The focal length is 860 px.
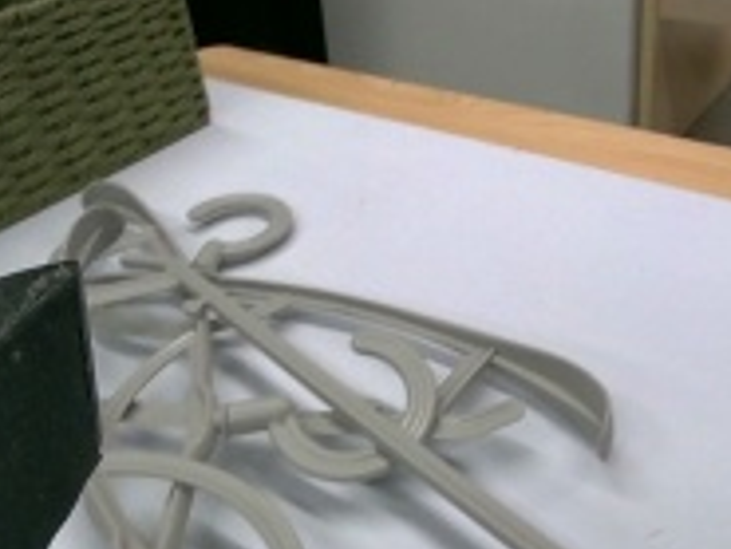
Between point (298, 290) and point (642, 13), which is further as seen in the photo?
point (642, 13)

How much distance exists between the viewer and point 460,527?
30.4cm

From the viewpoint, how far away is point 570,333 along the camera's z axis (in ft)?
1.247

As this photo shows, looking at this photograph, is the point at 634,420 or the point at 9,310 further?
the point at 634,420

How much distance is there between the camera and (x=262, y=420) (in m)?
0.326

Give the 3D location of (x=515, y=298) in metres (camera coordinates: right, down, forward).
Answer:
(0.072, 0.011, 0.406)

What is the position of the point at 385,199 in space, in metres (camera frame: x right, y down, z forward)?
(0.012, -0.044, 0.499)

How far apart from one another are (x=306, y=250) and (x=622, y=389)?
0.618 feet

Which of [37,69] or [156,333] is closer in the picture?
[156,333]

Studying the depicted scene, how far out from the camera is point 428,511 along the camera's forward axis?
311 millimetres

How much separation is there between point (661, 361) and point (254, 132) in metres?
0.341

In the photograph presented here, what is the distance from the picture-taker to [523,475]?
1.045 feet

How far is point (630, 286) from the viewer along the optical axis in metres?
0.403

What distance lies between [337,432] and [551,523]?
0.085 meters

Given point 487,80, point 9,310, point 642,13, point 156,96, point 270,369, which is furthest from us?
point 487,80

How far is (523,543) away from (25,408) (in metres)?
0.230

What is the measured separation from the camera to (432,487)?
30.4 centimetres

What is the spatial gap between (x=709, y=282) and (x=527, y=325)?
90 millimetres

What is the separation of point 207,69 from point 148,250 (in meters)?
0.306

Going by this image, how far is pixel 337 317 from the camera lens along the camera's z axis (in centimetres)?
40.7

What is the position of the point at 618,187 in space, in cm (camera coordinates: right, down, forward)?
(14.3, -4.9, 47.8)

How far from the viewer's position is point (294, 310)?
1.351ft

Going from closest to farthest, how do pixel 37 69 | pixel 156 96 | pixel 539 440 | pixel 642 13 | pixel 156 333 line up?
pixel 539 440
pixel 156 333
pixel 37 69
pixel 156 96
pixel 642 13
